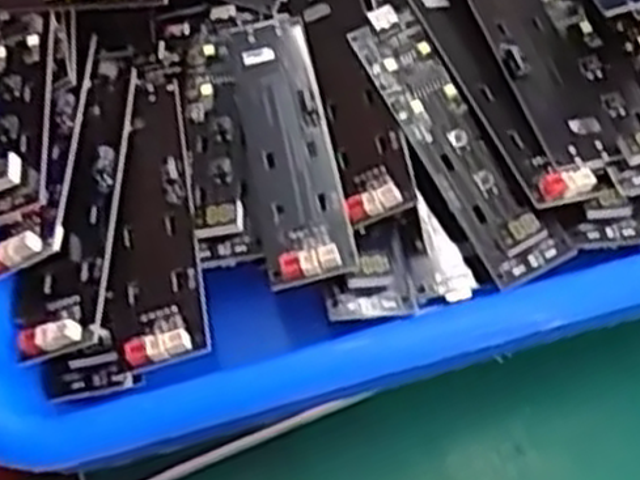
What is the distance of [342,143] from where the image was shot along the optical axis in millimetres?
288

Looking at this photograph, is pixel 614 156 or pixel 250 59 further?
pixel 250 59

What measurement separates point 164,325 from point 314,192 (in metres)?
0.053

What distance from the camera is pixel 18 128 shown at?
29.2 centimetres

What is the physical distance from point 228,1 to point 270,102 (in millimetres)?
48

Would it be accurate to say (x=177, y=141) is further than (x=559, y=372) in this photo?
Yes

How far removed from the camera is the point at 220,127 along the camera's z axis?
0.295m

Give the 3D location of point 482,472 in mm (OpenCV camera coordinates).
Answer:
(44, 63, 268)

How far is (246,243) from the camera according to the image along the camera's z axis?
0.904ft

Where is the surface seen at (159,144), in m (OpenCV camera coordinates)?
(-0.046, -0.028, 0.298)

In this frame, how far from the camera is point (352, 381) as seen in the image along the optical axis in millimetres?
249

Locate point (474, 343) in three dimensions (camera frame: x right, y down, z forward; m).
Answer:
(0.039, 0.026, 0.248)

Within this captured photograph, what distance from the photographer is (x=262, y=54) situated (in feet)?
0.998

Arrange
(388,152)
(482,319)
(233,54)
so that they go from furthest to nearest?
(233,54), (388,152), (482,319)

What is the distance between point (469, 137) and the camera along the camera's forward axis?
27.5 centimetres

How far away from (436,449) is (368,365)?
4.0 centimetres

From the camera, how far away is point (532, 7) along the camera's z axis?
0.968 feet

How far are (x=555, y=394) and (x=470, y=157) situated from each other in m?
0.070

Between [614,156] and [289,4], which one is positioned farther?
[289,4]

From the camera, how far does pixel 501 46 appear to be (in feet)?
0.923

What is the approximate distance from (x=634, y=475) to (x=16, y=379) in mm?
164

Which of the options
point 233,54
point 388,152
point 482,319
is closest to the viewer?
point 482,319

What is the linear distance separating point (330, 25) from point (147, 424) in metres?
0.132
